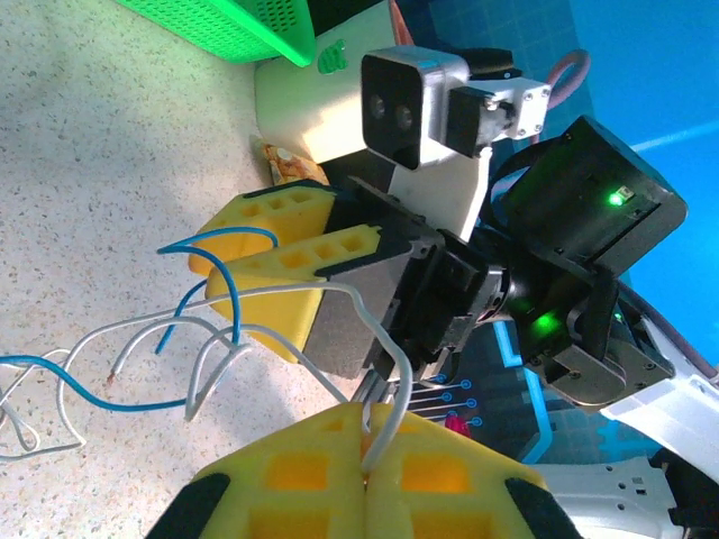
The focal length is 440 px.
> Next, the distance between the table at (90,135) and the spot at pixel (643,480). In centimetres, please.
It's about 54.4 cm.
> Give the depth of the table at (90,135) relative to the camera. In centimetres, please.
32.9 cm.
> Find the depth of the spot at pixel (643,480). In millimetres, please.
I'd say 385 mm.
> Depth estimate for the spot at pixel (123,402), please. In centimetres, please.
Roughly 30.4 cm.
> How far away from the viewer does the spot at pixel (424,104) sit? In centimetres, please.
Approximately 16.1 cm.
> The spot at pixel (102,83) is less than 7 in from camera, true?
No
